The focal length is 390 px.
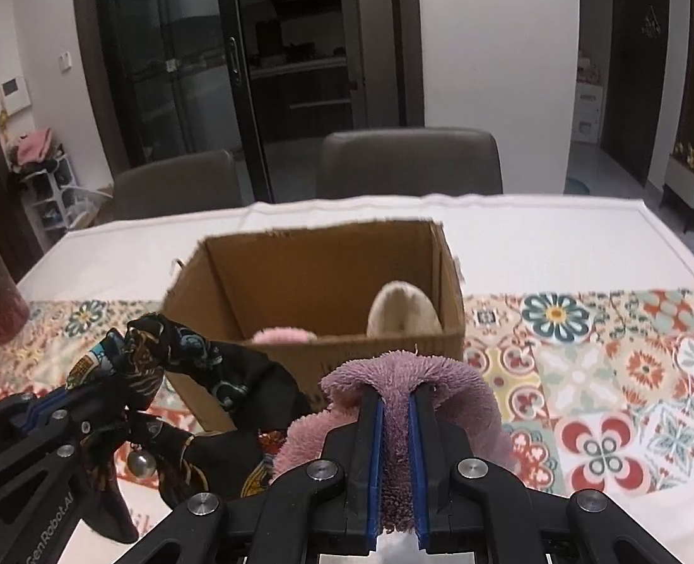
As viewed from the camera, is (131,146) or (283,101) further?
(283,101)

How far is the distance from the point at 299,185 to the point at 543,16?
1958mm

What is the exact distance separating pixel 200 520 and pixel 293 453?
0.274 ft

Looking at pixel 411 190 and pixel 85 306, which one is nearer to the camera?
pixel 85 306

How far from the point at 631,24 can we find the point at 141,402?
146.87 inches

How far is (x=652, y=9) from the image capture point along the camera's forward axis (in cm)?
165.9

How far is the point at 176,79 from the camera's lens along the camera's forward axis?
1509mm

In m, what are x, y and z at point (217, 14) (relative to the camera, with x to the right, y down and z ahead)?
(-0.593, -1.144, 1.322)

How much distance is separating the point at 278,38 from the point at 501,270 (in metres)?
3.739

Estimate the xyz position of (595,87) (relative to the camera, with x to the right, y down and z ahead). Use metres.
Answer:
(2.197, -1.820, 2.692)

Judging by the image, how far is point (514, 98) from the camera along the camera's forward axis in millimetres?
1264

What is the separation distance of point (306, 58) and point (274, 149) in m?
0.926

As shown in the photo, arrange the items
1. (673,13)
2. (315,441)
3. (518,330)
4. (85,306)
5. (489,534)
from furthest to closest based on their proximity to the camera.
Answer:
(673,13)
(85,306)
(518,330)
(315,441)
(489,534)

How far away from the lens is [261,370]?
211 millimetres

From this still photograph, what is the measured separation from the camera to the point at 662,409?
0.967 feet

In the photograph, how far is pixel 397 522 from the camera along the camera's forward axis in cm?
11.0

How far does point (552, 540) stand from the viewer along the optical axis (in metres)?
0.057

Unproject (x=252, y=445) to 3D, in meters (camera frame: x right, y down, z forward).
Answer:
(-0.047, 0.078, 0.173)

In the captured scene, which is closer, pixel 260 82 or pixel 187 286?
pixel 187 286

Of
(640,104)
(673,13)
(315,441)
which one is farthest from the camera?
(640,104)

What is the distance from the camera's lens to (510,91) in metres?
1.249

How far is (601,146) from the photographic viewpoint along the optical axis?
296.0 cm

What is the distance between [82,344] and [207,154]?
495 millimetres
